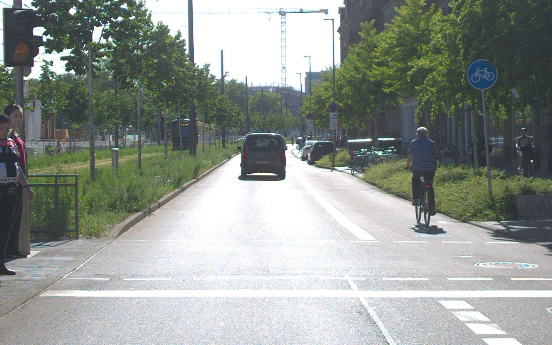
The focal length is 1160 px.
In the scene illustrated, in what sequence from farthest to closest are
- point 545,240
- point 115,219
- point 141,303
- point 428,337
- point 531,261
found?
point 115,219, point 545,240, point 531,261, point 141,303, point 428,337

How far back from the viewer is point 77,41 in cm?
2396

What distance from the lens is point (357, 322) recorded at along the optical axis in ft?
31.9

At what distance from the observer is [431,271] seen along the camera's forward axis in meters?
13.6

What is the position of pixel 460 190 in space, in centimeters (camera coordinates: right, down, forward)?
(418, 40, 2621)

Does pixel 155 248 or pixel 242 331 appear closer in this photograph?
pixel 242 331

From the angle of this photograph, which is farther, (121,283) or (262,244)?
(262,244)

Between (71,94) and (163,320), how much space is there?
216 feet

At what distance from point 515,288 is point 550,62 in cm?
1129

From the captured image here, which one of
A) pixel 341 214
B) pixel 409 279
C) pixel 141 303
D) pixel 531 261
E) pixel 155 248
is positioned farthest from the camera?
pixel 341 214

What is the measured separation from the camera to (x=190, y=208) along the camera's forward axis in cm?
2545

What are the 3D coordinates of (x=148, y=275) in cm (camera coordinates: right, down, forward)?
(-143, 115, 1303)

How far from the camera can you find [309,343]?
8.73 m

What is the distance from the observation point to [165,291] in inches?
458

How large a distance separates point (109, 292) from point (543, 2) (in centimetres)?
1574

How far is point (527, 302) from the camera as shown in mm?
10975

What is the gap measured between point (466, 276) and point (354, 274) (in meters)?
1.25

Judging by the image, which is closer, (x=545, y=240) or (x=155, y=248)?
(x=155, y=248)

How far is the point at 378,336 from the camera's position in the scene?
29.9ft

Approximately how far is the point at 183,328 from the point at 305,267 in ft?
14.9

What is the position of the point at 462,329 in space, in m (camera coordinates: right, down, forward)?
(1.50, 1.25, 9.32)

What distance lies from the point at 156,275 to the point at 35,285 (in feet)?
5.18

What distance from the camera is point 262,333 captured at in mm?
9006
